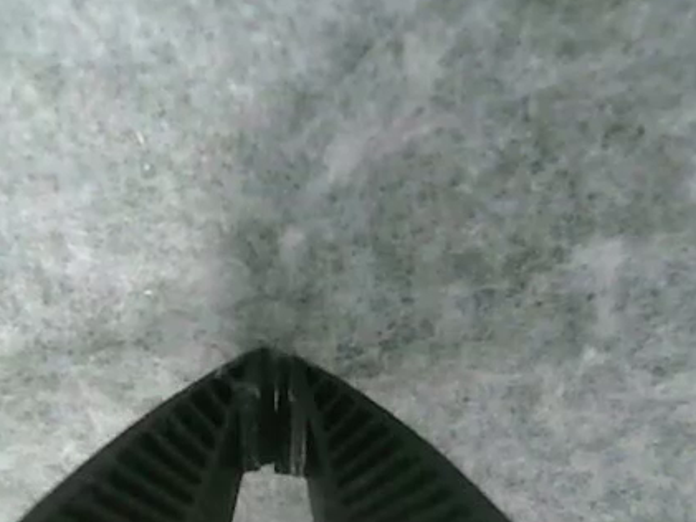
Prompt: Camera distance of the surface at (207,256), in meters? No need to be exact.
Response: ~0.11 m

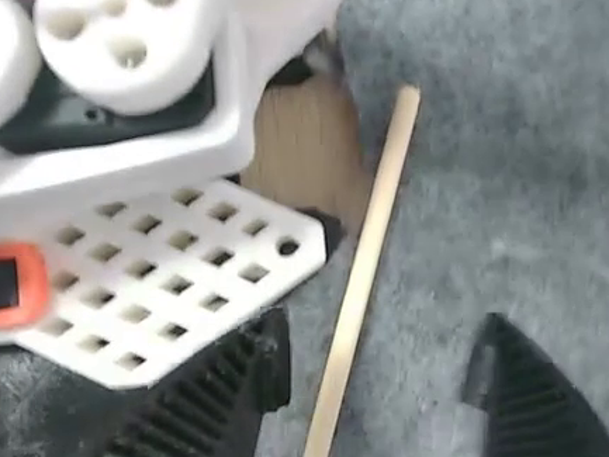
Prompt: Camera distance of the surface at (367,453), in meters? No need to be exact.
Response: ~0.16 m

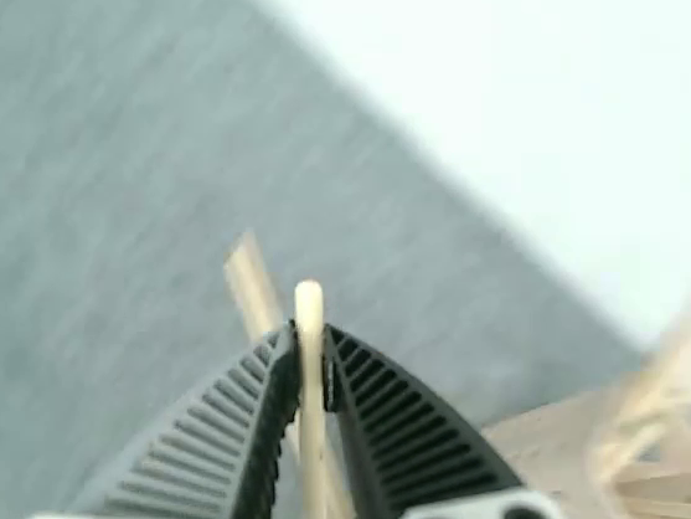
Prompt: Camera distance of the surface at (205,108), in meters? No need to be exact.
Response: ~0.37 m

